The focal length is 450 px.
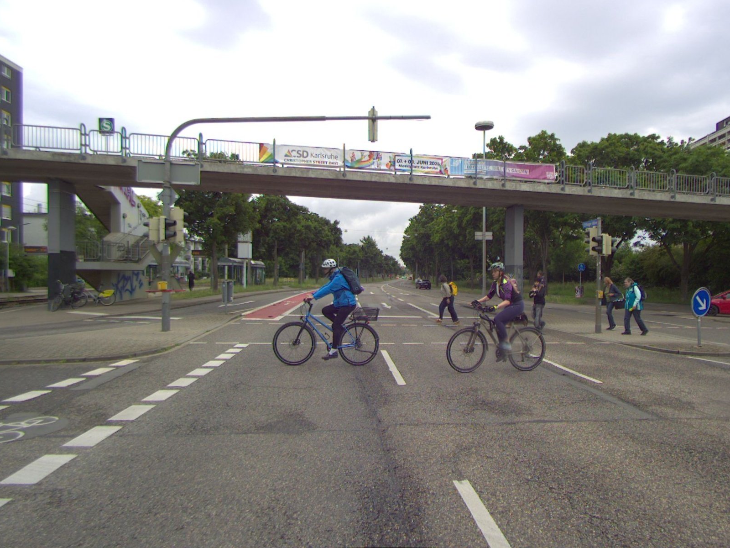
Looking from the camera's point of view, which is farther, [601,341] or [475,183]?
[475,183]

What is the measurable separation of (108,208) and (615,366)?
2487cm

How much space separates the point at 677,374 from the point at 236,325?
10317 millimetres

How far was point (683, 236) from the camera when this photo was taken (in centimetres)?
2739

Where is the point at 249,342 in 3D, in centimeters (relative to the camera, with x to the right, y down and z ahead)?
(-246, 140, 977)

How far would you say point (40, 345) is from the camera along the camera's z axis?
874 centimetres

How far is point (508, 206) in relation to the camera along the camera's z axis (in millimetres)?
21292

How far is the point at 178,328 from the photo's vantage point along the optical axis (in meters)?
11.7

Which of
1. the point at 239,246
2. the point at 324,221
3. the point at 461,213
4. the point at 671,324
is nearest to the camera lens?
the point at 671,324

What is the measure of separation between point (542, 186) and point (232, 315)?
554 inches

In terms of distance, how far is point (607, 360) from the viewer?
8045 mm

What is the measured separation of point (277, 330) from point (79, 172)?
42.2 feet

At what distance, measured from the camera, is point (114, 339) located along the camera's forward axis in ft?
31.8

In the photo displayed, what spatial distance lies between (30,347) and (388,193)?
14.6 m

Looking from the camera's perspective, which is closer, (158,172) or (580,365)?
(580,365)

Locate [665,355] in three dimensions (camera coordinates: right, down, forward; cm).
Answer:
(604, 156, 865)

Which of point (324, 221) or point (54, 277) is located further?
point (324, 221)

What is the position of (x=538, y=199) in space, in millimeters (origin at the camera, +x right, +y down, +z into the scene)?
(8279, -3390, 20935)

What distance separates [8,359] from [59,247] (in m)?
13.8

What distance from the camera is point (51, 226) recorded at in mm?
19030

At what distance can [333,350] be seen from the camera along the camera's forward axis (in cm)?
760

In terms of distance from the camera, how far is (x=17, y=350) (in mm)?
8255

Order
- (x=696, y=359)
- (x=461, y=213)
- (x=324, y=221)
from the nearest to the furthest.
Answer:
1. (x=696, y=359)
2. (x=461, y=213)
3. (x=324, y=221)
